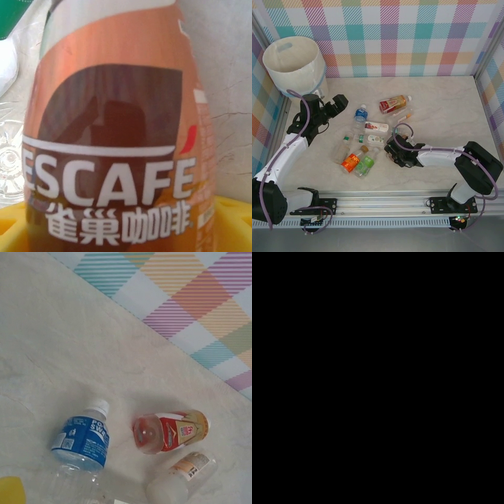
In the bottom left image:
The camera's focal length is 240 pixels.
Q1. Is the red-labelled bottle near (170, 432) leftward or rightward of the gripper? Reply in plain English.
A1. With respect to the fingers, the red-labelled bottle near (170, 432) is located on the right.

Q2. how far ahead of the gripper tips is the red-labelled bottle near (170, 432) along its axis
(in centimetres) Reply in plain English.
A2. The approach-axis offset between the TCP and the red-labelled bottle near (170, 432) is 24.4 centimetres.

